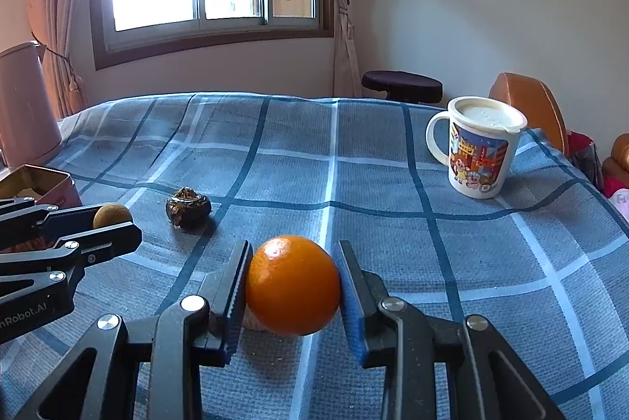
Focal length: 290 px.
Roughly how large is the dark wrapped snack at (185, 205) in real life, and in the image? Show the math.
Real size ~ 3.8 cm
Edge pixels: (175, 193), (201, 224)
Size in the image = sqrt((201 - 175)**2 + (224 - 193)**2) = 40 px
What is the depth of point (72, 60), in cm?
85.8
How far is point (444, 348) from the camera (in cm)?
5.9
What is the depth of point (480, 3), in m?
1.549
